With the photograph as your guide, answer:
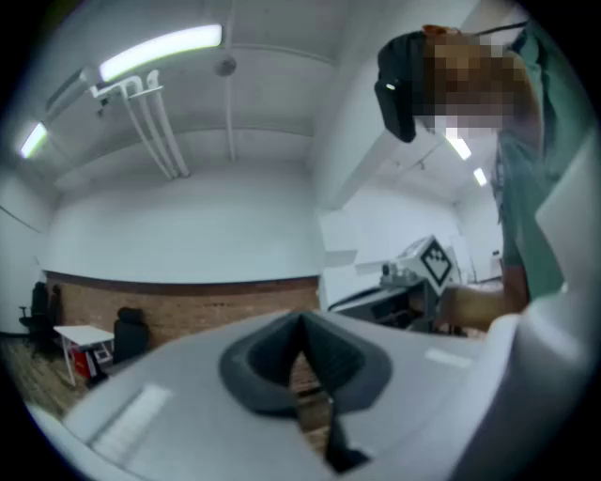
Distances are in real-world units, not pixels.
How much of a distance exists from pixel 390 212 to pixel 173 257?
3.118 meters

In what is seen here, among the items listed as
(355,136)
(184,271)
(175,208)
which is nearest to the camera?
(355,136)

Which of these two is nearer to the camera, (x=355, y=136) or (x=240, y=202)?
(x=355, y=136)

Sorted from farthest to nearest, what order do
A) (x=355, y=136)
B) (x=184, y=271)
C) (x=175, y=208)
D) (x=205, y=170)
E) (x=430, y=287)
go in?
(x=205, y=170)
(x=175, y=208)
(x=184, y=271)
(x=355, y=136)
(x=430, y=287)

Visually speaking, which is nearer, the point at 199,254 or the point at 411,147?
the point at 199,254

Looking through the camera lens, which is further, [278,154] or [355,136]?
[278,154]

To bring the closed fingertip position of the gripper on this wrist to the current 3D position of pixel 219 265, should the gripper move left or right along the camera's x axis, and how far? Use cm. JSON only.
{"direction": "left", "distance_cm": 81.1}

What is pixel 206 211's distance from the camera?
4.590ft

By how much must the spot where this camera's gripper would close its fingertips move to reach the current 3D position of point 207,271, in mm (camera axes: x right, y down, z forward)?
(-919, 251, 1094)

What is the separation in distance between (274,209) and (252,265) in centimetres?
69.1

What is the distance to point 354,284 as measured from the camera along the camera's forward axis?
4.934 feet

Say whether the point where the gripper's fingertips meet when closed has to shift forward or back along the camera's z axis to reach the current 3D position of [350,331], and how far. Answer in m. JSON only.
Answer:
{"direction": "back", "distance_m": 0.040}

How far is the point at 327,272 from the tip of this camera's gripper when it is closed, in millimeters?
1424

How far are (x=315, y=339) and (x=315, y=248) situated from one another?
148.1 centimetres

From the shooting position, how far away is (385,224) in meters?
2.104

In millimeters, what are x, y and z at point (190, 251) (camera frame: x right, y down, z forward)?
(-1123, 110, 1215)

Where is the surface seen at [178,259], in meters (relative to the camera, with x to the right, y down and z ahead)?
(-1.226, 0.194, 1.153)

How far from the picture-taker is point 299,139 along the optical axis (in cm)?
166.6

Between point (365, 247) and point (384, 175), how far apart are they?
5.649ft

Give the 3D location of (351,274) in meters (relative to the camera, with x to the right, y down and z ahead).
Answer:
(0.561, 0.390, 1.538)

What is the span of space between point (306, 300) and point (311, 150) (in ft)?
6.441

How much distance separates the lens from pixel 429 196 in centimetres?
307.4

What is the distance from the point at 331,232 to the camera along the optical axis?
1.481 metres

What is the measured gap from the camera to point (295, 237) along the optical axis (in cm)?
158.8

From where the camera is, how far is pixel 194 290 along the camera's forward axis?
121.2cm

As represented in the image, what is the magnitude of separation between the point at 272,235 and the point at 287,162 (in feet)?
3.928

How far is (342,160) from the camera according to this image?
3.880 feet
